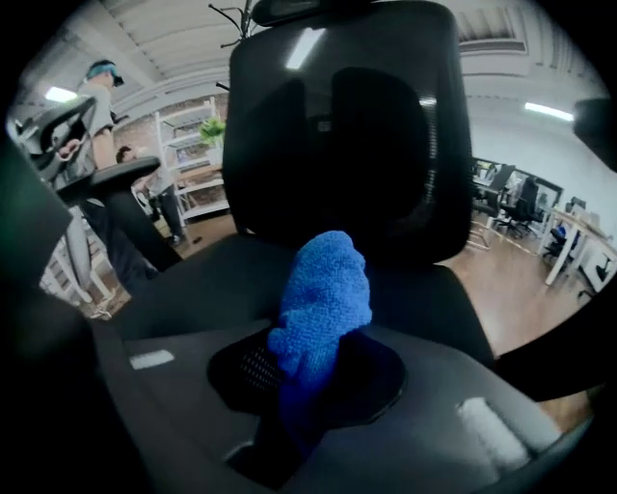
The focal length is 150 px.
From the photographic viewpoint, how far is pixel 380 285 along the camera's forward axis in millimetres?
186

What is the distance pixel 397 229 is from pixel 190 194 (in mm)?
3341

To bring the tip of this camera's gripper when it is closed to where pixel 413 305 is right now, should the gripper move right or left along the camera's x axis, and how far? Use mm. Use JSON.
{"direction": "right", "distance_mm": 133}

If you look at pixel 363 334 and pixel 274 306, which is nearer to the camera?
pixel 363 334

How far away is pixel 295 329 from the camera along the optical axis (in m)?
0.069

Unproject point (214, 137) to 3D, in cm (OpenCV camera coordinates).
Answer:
(-55.9, -62.7, 64.0)

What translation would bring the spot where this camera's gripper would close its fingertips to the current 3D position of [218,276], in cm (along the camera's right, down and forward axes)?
(-14.5, -0.2, 10.8)

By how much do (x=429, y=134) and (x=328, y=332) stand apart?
0.860 feet

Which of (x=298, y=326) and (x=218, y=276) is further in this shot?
(x=218, y=276)

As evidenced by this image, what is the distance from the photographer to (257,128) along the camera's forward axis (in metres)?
0.216

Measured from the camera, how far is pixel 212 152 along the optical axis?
2.161ft

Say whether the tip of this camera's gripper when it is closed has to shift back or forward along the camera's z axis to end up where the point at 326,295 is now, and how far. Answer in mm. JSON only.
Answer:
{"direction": "back", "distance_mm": 31}

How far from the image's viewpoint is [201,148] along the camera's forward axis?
202.6 centimetres

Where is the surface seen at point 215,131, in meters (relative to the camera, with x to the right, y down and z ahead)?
(-0.544, -0.649, 0.617)

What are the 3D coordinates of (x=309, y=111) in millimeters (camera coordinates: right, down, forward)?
(-1, -214, 185)

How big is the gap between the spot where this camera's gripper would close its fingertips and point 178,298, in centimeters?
20.5

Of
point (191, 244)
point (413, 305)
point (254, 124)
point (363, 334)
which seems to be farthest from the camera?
point (191, 244)

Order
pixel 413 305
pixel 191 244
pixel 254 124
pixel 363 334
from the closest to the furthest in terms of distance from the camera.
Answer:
1. pixel 363 334
2. pixel 413 305
3. pixel 254 124
4. pixel 191 244

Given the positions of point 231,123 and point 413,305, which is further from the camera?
point 231,123

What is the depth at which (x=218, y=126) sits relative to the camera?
60.7cm

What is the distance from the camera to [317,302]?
0.247ft

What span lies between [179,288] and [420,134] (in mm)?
432

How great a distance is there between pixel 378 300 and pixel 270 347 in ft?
0.469

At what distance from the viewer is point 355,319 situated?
0.232ft

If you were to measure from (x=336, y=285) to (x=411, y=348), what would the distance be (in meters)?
0.047

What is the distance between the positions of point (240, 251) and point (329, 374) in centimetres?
26.9

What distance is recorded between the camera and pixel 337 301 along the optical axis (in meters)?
0.074
